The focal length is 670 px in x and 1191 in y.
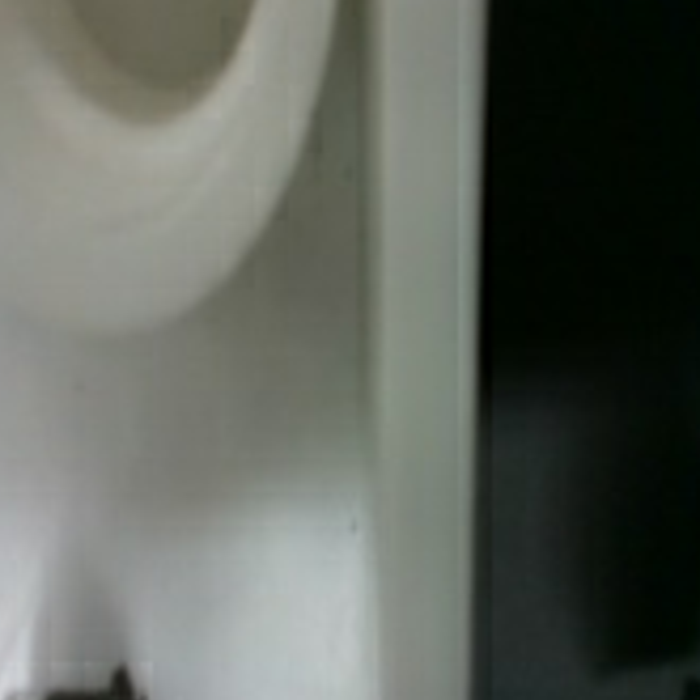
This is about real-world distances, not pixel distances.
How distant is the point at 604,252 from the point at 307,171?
0.110ft

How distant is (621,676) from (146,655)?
6.2 centimetres

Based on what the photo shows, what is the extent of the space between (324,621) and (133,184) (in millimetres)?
38

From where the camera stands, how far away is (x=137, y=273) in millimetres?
74

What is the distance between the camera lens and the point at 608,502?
0.250ft

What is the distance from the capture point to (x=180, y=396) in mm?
79

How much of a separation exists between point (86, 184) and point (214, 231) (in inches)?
0.52

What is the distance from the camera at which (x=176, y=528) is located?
82mm

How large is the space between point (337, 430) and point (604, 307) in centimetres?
3.1

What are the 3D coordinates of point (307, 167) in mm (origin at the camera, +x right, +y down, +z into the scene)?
(-5, -11, 74)

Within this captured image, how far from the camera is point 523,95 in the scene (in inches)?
2.79

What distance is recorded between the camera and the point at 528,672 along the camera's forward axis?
0.286 feet

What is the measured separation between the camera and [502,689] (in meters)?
0.085

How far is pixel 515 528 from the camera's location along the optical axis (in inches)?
3.02

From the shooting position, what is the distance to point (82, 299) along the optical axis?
75 mm

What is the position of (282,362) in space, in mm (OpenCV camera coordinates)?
(-8, 1, 79)

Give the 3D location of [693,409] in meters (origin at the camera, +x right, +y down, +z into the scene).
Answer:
(0.040, 0.004, 0.077)
